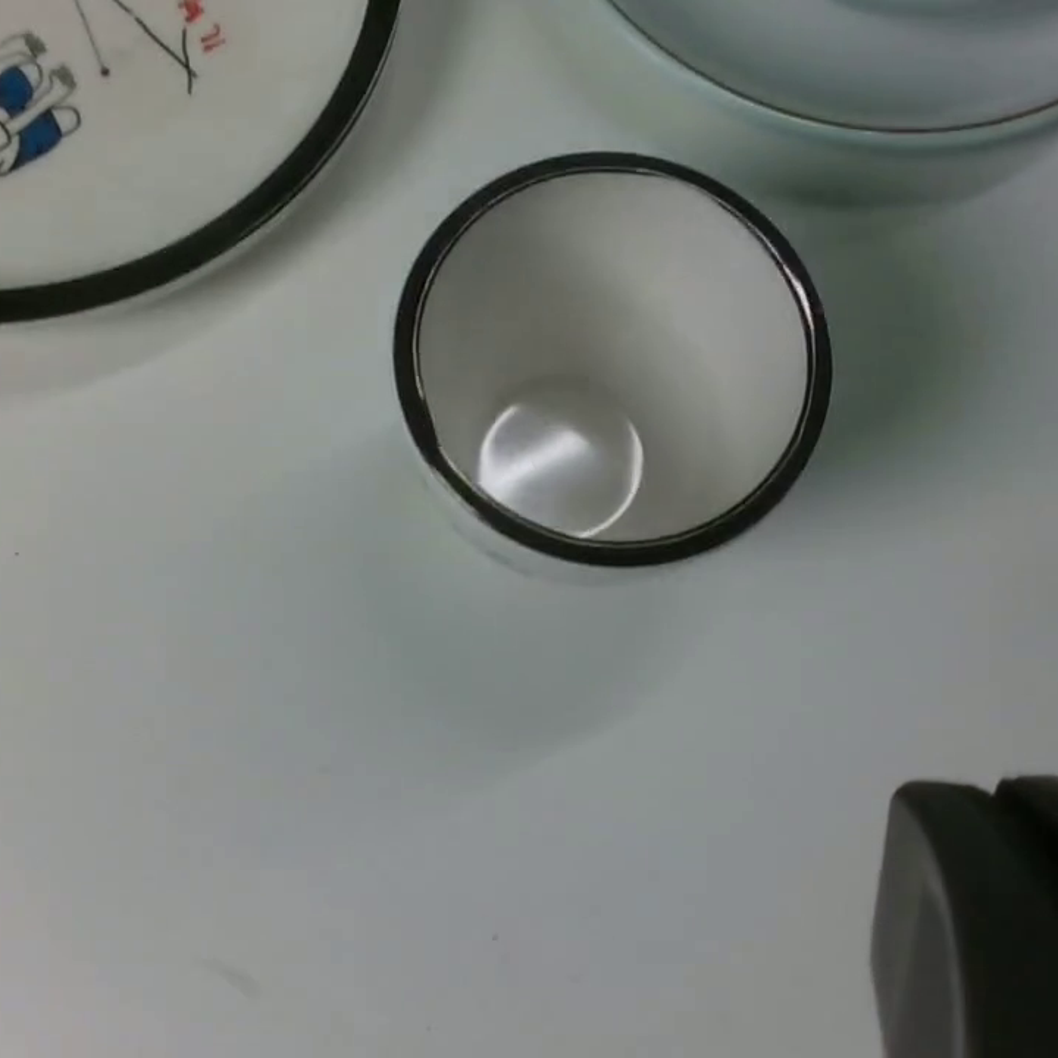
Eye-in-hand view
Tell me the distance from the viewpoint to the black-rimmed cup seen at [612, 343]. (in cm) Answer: 27.7 cm
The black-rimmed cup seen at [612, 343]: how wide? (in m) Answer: 0.077 m
